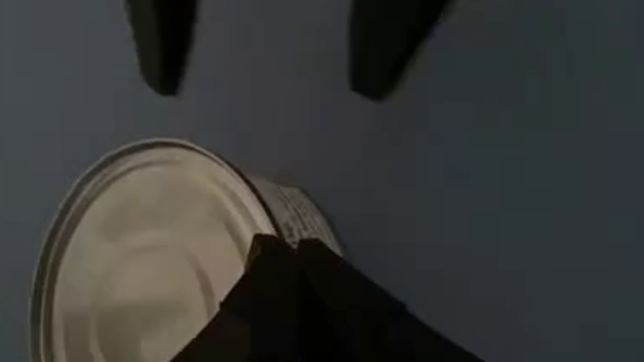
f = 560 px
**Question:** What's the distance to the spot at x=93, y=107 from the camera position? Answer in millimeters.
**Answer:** 218 millimeters.

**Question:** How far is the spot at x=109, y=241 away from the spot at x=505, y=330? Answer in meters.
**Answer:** 0.122 meters.

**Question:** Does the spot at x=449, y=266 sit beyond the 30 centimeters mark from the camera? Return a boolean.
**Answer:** False

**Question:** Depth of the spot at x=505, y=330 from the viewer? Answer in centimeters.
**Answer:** 17.8 centimeters.

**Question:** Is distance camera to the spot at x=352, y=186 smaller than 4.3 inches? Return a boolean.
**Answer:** False

